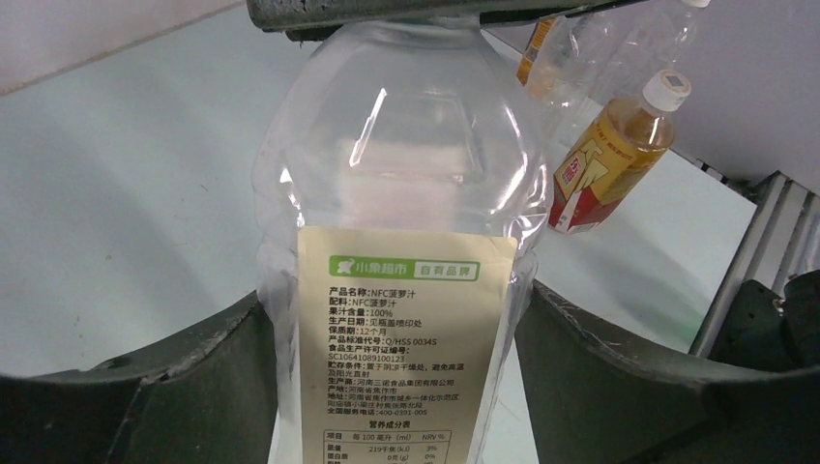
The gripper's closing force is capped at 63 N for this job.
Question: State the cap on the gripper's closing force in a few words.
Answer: 63 N

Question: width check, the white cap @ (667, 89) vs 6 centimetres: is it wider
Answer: no

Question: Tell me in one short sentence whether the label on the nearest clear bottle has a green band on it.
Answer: Yes, the label has a green band near its top.

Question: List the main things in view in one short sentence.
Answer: There is a clear bottle with a cream label, a bottle of amber drink with a yellow and red label, other clear bottles behind it, a pale surface and dark gripper fingers.

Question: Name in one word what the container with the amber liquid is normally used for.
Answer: Drinking

